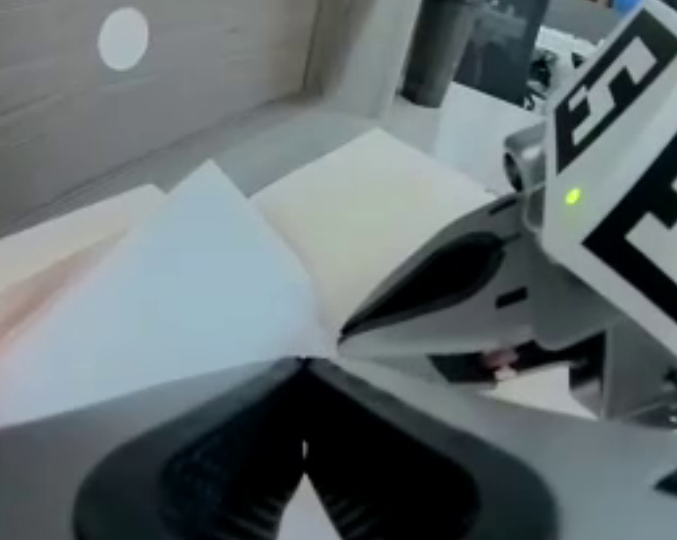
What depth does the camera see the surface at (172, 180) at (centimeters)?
32.3

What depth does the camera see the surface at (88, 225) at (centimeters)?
18.5

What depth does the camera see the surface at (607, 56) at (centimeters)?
11.3

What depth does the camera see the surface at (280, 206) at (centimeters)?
31.8

